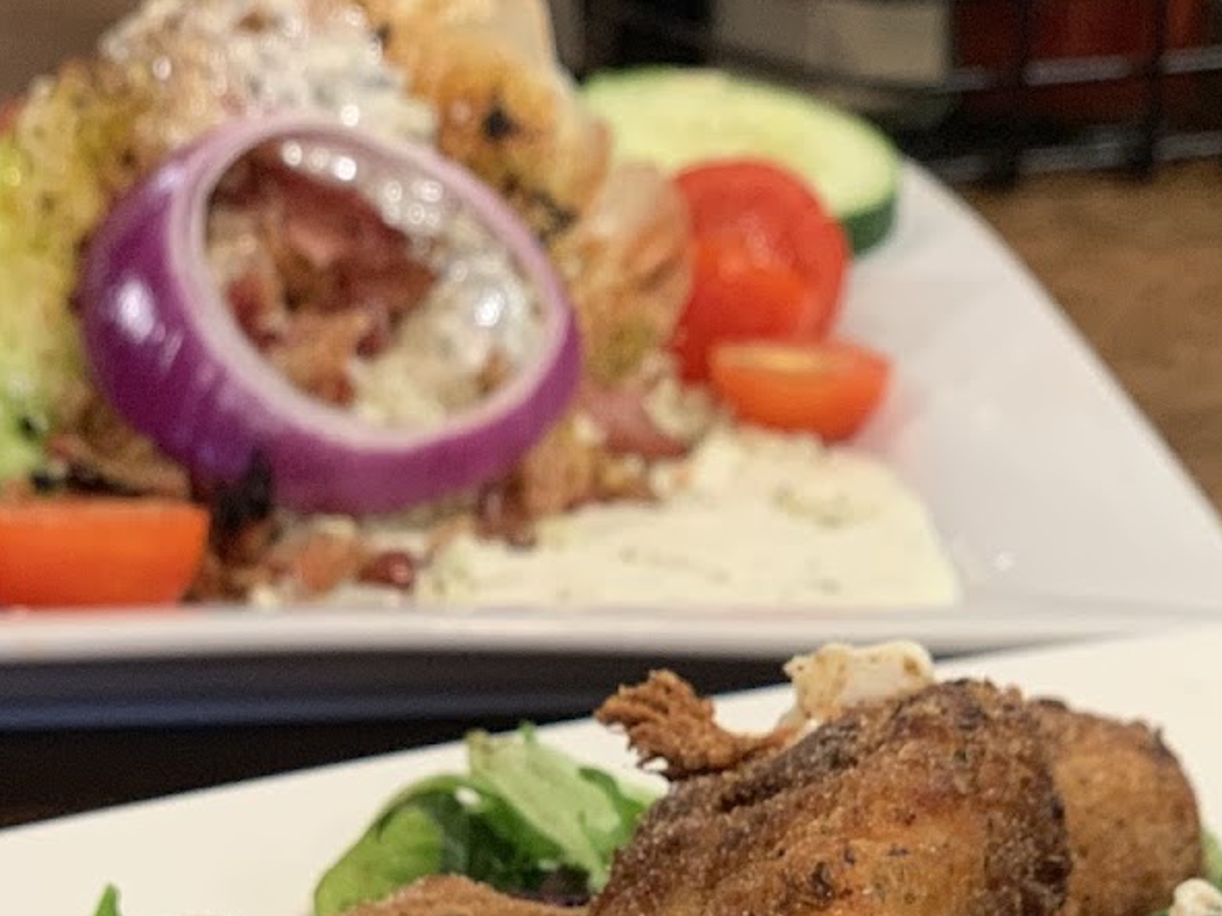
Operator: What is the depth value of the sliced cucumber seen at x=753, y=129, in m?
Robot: 0.599
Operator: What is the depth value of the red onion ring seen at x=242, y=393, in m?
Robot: 0.485
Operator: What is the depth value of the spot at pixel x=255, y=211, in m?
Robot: 0.502
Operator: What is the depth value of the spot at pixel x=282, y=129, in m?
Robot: 0.501
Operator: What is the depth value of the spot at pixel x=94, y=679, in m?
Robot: 0.419
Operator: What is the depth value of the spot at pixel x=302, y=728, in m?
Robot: 0.439
